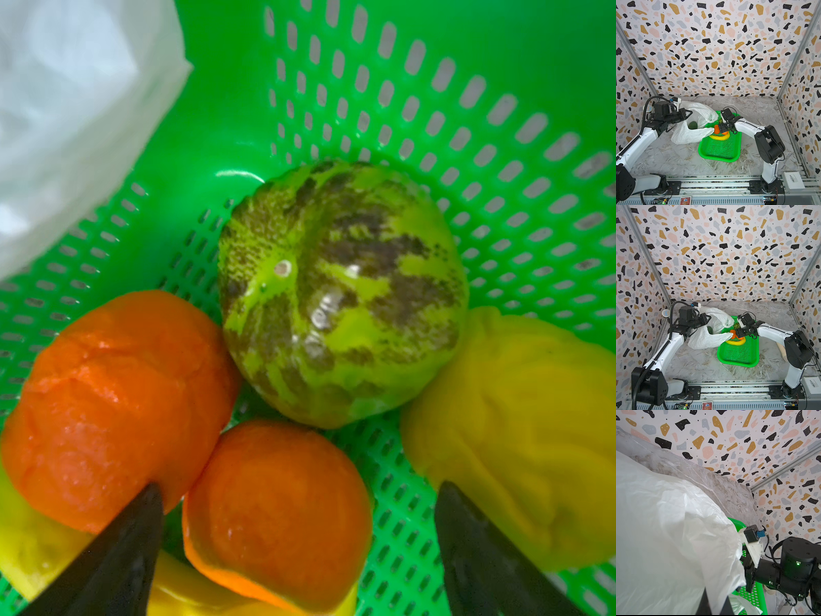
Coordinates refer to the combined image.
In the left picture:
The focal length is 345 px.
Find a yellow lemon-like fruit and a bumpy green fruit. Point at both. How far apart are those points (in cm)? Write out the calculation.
Yellow lemon-like fruit: pixel (545, 448), depth ≈ 8.5 cm
Bumpy green fruit: pixel (343, 288), depth ≈ 8.0 cm
Difference across the image ≈ 6.2 cm
Depth difference = 8.5 - 8.0 = 0.5 cm
Total distance = √(difference across the image² + depth difference²) = √(6.2² + 0.5²) = 6.2 cm
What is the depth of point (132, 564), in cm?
7.6
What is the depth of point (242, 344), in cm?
9.6
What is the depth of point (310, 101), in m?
0.112
